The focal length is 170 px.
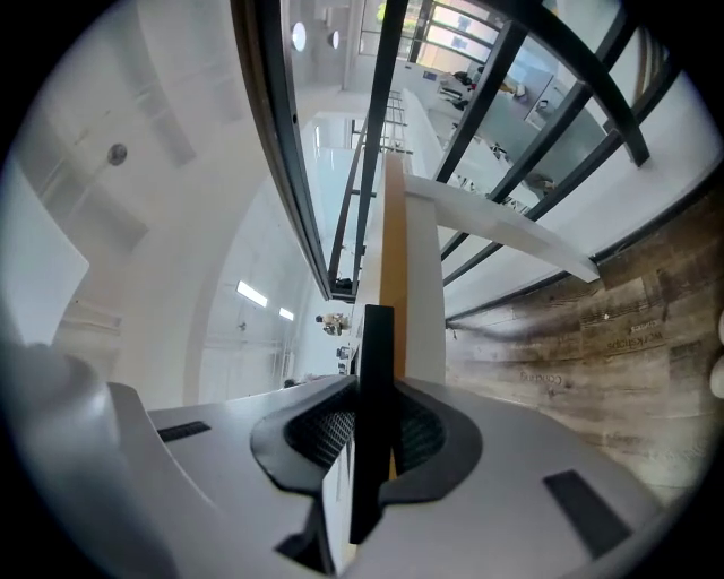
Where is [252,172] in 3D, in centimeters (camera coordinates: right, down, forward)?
(-157.5, -164.3, 183.0)

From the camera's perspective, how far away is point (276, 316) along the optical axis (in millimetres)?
5699

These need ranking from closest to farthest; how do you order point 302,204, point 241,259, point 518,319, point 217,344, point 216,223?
point 302,204 < point 518,319 < point 216,223 < point 217,344 < point 241,259

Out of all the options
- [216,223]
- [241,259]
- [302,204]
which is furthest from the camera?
[241,259]

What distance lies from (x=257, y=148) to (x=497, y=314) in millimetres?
3701

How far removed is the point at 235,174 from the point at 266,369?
561.8cm

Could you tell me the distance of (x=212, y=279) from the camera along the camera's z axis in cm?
138.6

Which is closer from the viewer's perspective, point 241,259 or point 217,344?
point 217,344

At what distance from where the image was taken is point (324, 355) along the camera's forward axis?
246.23 inches

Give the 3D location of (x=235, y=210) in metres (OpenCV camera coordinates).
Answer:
(-1.537, -0.941, 1.615)

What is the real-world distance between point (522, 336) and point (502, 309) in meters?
0.206

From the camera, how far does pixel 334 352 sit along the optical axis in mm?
6348

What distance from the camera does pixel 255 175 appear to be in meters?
1.826

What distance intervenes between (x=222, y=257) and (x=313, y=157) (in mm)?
4740

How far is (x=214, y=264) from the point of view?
1396mm

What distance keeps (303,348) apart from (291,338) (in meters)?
0.624

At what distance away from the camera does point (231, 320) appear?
128.72 inches

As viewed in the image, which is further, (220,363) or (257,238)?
(257,238)

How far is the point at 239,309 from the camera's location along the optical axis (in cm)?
356.6

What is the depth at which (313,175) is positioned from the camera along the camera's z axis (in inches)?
190.29

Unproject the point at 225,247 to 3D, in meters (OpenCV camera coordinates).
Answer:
(-1.538, -0.477, 1.527)

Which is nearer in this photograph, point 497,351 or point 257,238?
point 497,351

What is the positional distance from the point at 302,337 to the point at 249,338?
2.466 metres
